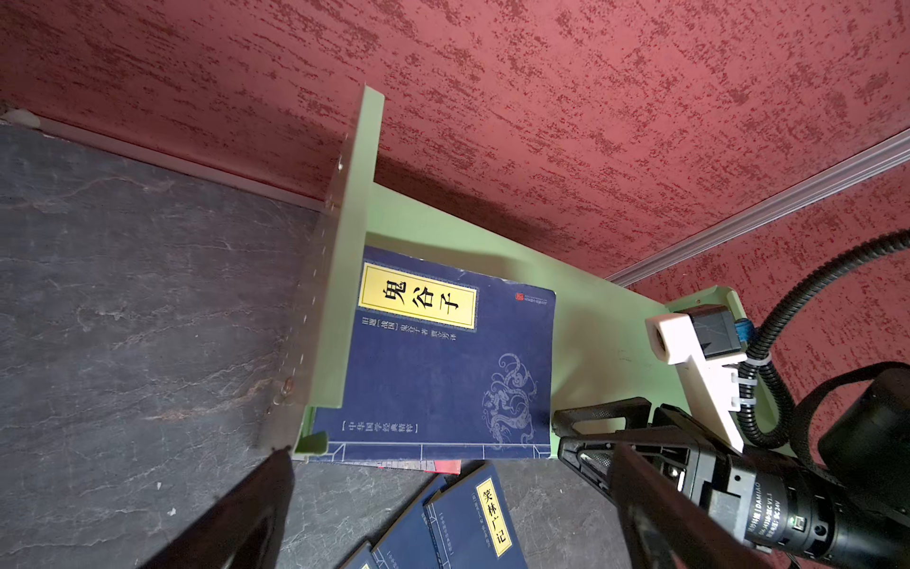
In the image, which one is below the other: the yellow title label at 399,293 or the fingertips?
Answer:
the fingertips
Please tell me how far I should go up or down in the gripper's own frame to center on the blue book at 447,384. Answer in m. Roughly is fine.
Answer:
down by 0.08
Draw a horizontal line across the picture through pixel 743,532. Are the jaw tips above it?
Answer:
yes
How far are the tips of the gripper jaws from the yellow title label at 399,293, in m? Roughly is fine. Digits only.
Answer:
0.15
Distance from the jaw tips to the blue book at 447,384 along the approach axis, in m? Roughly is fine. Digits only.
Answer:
0.11
